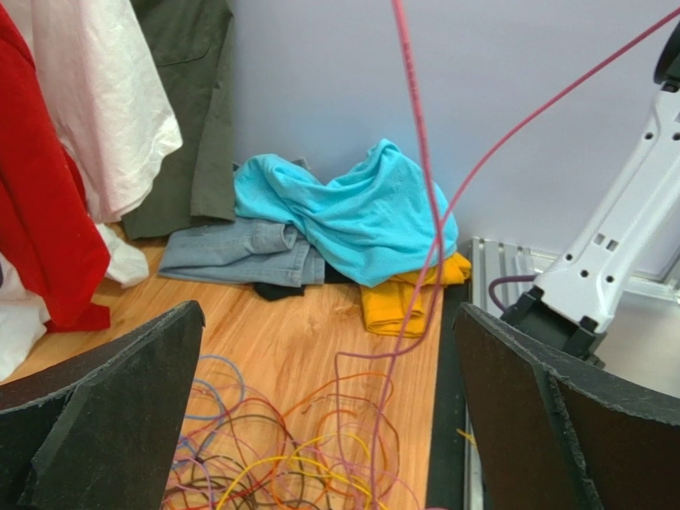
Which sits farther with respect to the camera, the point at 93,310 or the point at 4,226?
the point at 93,310

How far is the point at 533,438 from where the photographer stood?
3.64 inches

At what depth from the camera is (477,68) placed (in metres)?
0.586

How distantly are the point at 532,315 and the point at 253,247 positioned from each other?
356 millimetres

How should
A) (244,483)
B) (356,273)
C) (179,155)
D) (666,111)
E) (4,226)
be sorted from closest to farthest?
(4,226) → (666,111) → (244,483) → (356,273) → (179,155)

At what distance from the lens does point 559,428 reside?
8.3 cm

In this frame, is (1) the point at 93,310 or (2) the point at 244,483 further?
(1) the point at 93,310

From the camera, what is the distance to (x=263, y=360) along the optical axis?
0.509 metres

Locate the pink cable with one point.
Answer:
(425, 159)

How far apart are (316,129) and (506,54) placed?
271 mm

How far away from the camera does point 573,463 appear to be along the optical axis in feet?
0.256

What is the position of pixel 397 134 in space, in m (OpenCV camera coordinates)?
(0.081, -0.171, 0.657)

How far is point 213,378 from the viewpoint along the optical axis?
1.583 ft

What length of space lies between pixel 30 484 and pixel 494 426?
3.81 inches

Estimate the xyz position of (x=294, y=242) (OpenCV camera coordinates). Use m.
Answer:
(-0.061, -0.016, 0.612)

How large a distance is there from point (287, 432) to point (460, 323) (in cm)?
34.3

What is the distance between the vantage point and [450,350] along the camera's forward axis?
0.550 meters

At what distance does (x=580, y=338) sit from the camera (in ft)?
1.217
